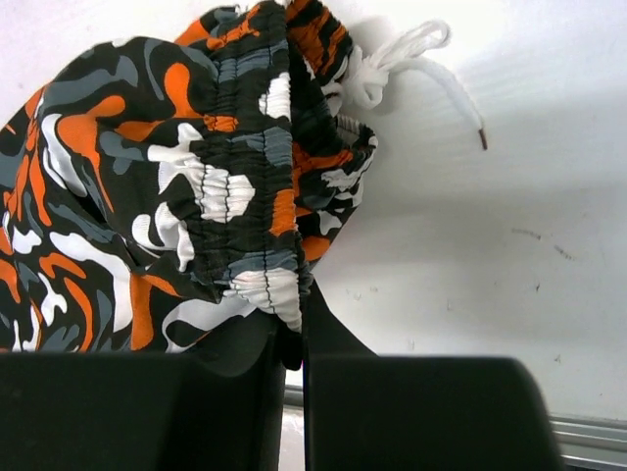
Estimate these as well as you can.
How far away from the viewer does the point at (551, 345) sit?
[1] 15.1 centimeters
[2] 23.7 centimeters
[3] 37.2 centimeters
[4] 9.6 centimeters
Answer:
2
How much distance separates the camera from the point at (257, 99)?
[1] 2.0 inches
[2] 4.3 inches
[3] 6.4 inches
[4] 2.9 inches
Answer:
2
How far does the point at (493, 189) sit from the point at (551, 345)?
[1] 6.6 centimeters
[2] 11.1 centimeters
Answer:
2
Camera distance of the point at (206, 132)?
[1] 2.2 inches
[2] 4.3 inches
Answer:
2
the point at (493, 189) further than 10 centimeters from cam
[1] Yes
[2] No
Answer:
1
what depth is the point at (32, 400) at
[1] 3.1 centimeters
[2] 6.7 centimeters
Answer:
1
